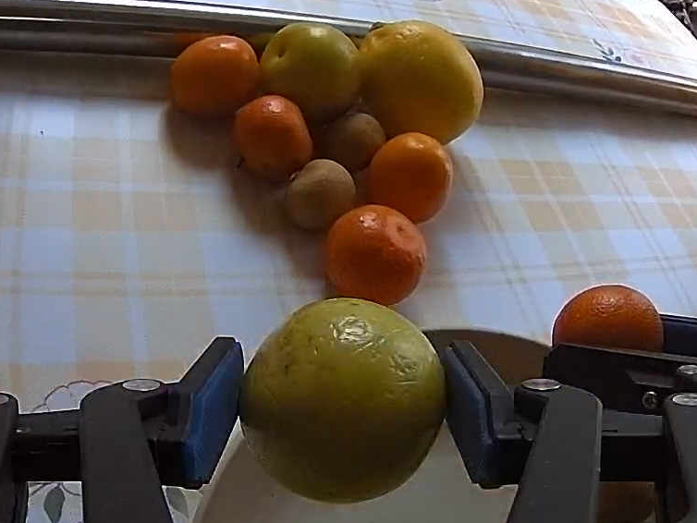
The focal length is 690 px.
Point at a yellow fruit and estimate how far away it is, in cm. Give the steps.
Position in the image: (421, 80)
Opposite edges: (361, 86), (480, 79)
Span in the image = sqrt((480 - 361)^2 + (86 - 79)^2) = 119 px
Real span: about 5.5 cm
Distance from the camera = focal length * real span / span in the image = 690 * 5.5 / 119 = 31.9 cm
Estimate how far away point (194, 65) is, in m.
0.287
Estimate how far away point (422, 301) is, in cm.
27.6
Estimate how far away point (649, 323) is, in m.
0.205
